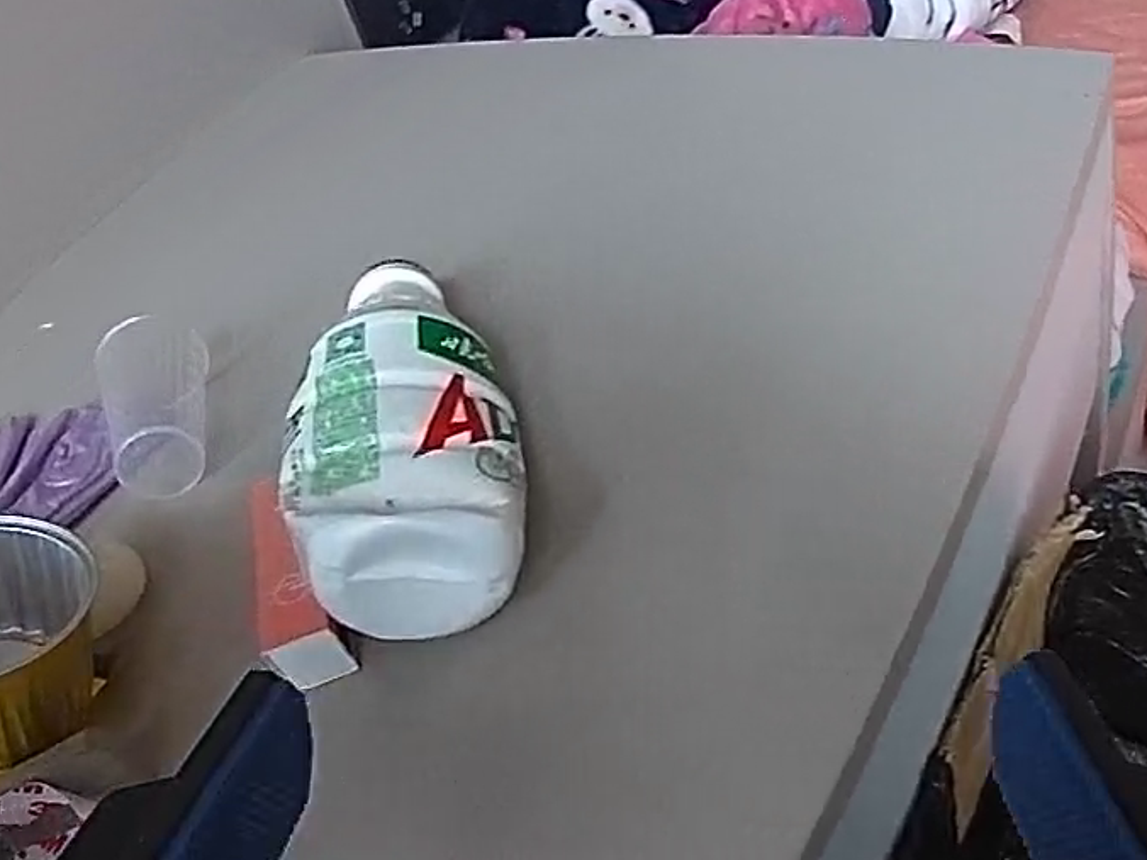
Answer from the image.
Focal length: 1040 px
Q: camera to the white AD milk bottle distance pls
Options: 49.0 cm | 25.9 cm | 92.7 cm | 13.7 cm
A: 25.9 cm
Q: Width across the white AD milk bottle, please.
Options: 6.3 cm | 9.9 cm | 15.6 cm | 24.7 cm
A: 6.3 cm
